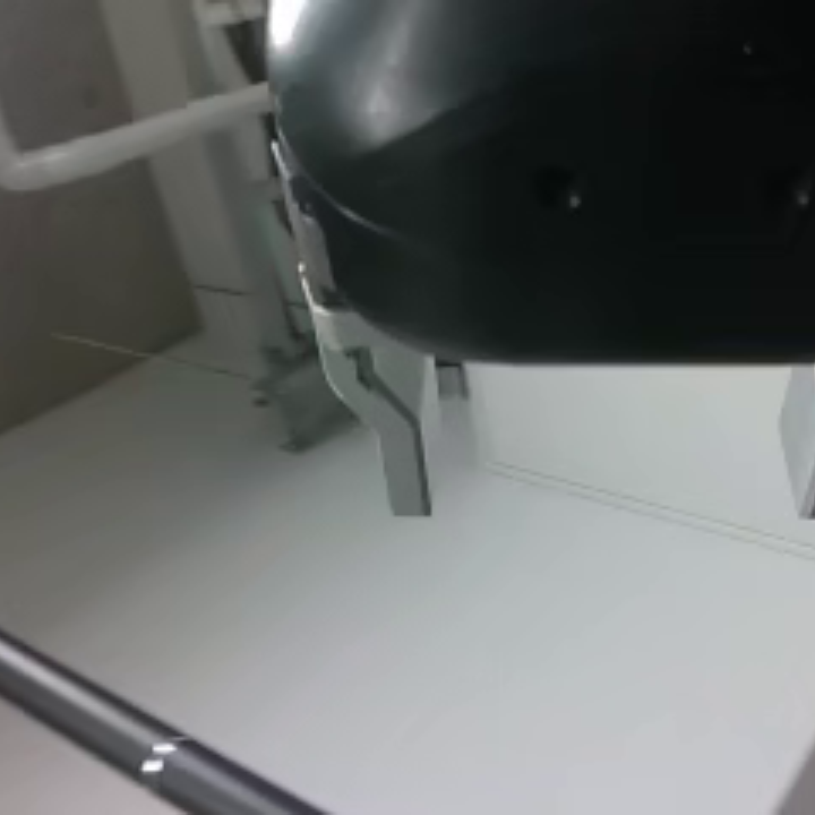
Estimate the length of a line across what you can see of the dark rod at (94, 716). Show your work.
Actual size ≈ 2.6 cm
Edges: (79, 744), (107, 694)
Size in pixels = √((107 - 79)² + (744 - 694)²) = 57 px
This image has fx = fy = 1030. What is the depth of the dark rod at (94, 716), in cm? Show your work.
Distance = focal length · actual size / size in pixels = 1030 · 2.6 / 57 = 47.0 cm
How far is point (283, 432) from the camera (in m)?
2.178
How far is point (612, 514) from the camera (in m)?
1.781
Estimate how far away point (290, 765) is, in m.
1.367
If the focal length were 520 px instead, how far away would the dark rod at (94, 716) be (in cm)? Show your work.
Distance = focal length · actual size / size in pixels = 520 · 2.6 / 57 = 23.7 cm
